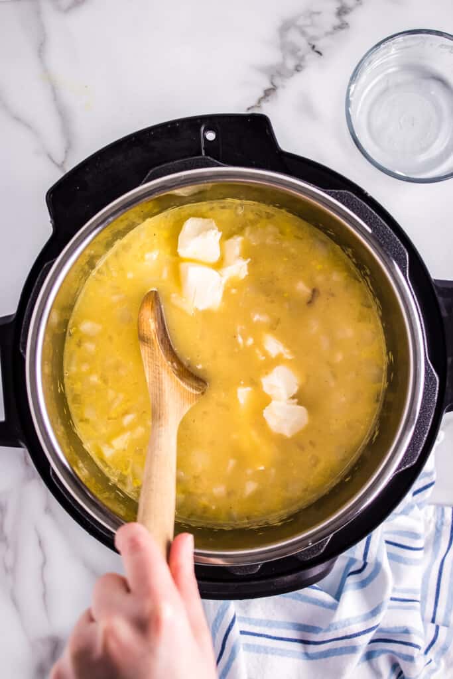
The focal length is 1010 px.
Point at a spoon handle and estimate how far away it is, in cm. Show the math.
Pixel: (160, 481)
Endpoints: (163, 412), (164, 556)
Apparent span = √((164 − 163)² + (556 − 412)²) = 144 px
Actual span ≈ 7.6 cm
Distance from the camera = focal length × actual span / apparent span = 1010 × 7.6 / 144 = 53.3 cm
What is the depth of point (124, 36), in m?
0.694
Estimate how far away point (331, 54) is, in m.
0.694
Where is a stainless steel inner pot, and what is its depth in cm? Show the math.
Pixel: (363, 259)
Endpoints: (32, 316), (420, 400)
Apparent span = √((420 − 32)² + (400 − 316)²) = 397 px
Actual span ≈ 24.2 cm
Distance from the camera = focal length × actual span / apparent span = 1010 × 24.2 / 397 = 61.6 cm
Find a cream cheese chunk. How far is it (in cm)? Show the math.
Pixel: (201, 286)
Endpoints: (184, 263), (217, 308)
Apparent span = √((217 − 184)² + (308 − 263)²) = 56 px
Actual span ≈ 3.5 cm
Distance from the camera = focal length × actual span / apparent span = 1010 × 3.5 / 56 = 63.1 cm
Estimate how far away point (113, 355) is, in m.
0.648
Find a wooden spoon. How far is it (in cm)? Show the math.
Pixel: (164, 418)
Endpoints: (156, 290), (164, 555)
Apparent span = √((164 − 156)² + (555 − 290)²) = 265 px
Actual span ≈ 15.9 cm
Distance from the camera = focal length × actual span / apparent span = 1010 × 15.9 / 265 = 60.6 cm
